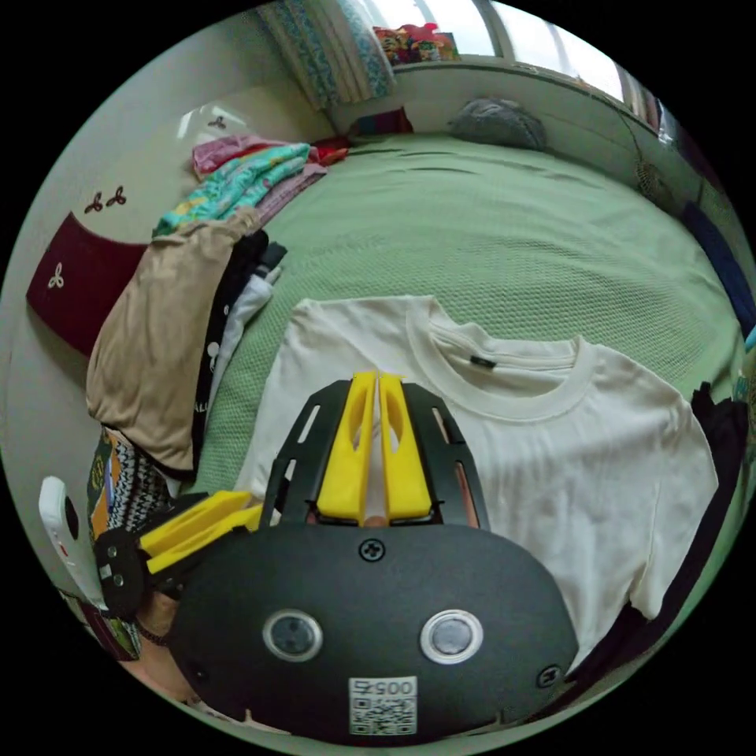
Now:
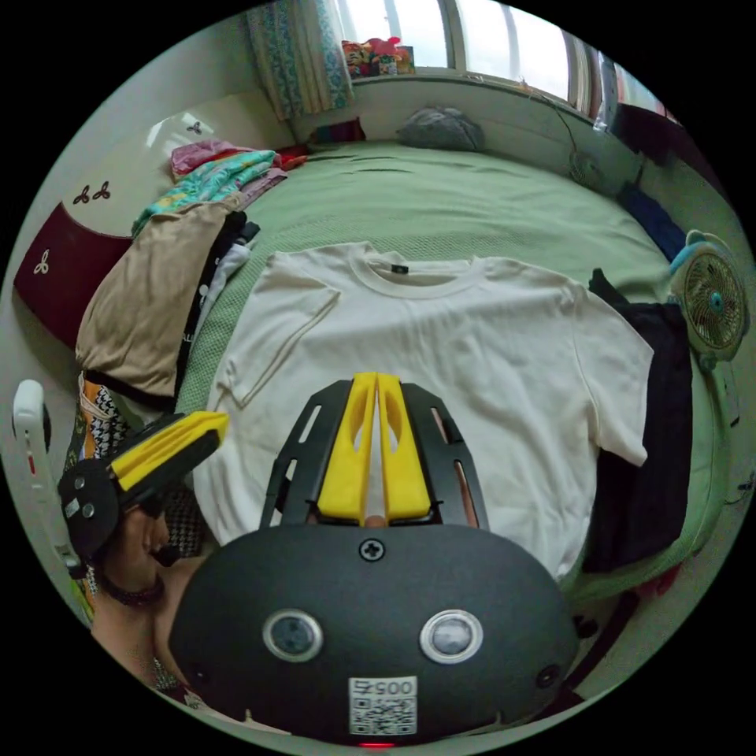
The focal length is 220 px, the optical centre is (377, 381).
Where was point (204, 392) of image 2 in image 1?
[225, 479]
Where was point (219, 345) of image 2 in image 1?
[237, 424]
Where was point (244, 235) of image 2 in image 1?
[265, 261]
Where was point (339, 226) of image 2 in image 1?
[391, 257]
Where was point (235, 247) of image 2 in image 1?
[253, 282]
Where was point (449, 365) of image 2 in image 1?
[525, 531]
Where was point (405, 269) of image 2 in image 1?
[491, 364]
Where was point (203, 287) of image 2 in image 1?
[212, 346]
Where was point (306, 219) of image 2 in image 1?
[346, 239]
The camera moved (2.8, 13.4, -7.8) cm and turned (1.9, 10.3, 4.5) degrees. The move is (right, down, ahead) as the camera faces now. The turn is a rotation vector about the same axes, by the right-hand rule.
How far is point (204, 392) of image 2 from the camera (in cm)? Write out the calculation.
Same point in image 1: (225, 479)
Lens distortion: too large to triangulate
Estimated depth ≈ 26.3 cm
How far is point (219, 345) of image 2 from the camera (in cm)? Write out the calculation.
Same point in image 1: (237, 424)
Lens distortion: too large to triangulate
Estimated depth ≈ 28.4 cm
